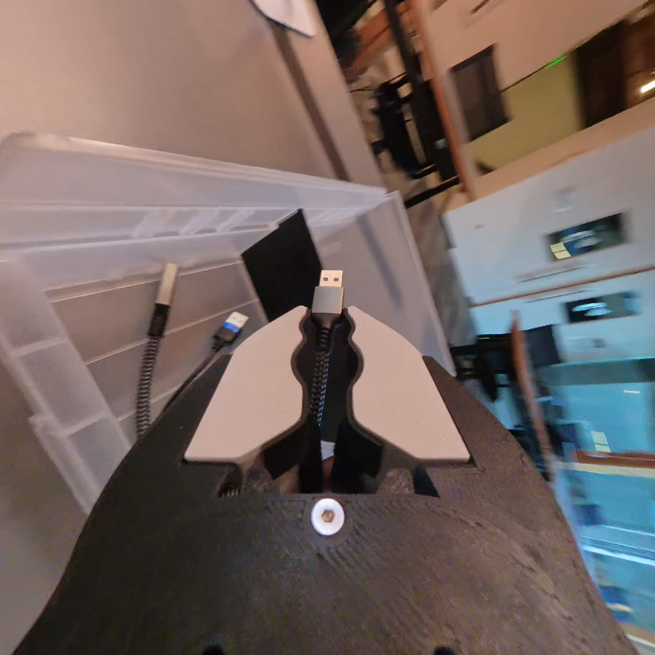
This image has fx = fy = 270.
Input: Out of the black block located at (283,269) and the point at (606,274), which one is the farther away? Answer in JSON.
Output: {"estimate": "point at (606,274)"}
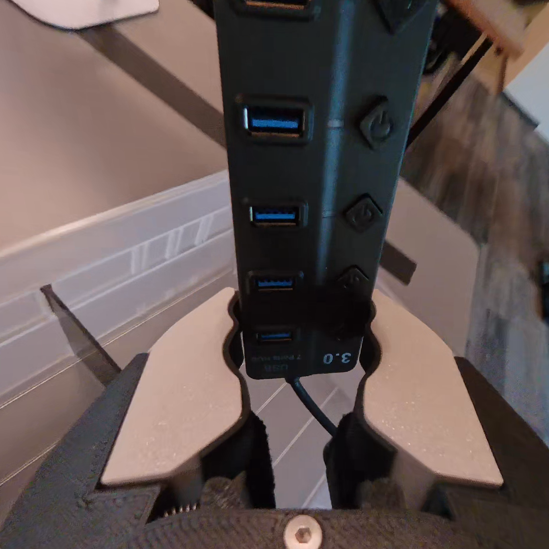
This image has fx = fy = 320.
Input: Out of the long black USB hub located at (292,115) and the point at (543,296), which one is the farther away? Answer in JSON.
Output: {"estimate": "point at (543,296)"}
